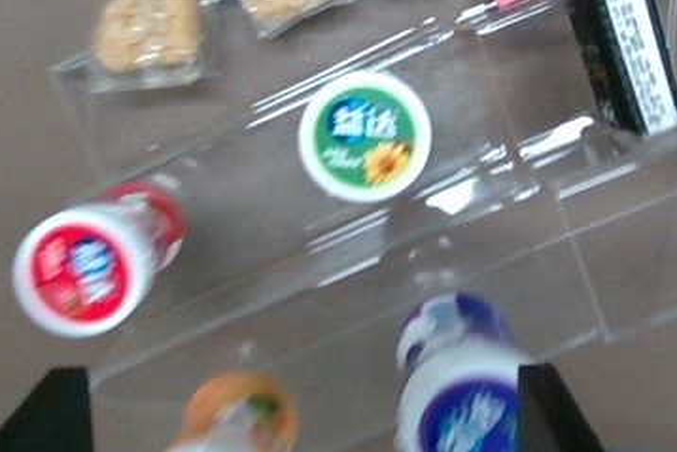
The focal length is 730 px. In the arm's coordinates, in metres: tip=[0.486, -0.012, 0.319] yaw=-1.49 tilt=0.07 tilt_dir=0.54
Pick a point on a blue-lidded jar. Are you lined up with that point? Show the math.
Blue-lidded jar: at (458, 358)
Where the gripper would land: (360, 172)
Gap right in the picture: about 0.041 m
Gap up in the picture: about -0.038 m
Picture right, in the arm's axes = (cos(yaw), sin(yaw)) = (cos(-1.49), sin(-1.49)) = (0.081, -0.997)
Picture up, in the arm's axes = (-sin(yaw), cos(yaw)) = (0.997, 0.081)
Move = gap right * picture right + gap up * picture up = 0.041 * (0.081, -0.997) + (-0.038) * (0.997, 0.081) = (-0.035, -0.044) m
New position = tip + move = (0.486, -0.012) + (-0.035, -0.044) = (0.451, -0.056) m
Length of the move = sqrt((-0.035)^2 + (-0.044)^2) = 0.056 m
Lined up (within 0.02 m)? 0.056 >= 0.02, so no
